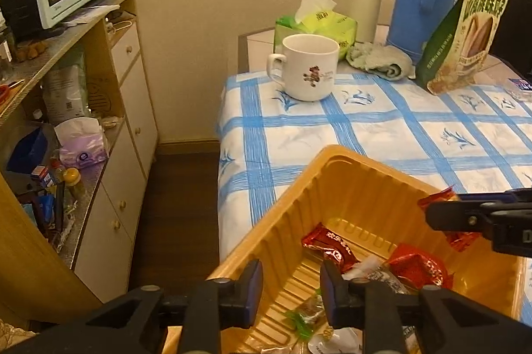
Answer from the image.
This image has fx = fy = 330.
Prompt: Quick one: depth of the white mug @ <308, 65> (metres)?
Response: About 0.429 metres

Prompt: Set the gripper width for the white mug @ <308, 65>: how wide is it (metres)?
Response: About 0.100 metres

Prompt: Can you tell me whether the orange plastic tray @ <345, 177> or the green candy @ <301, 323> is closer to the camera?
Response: The green candy

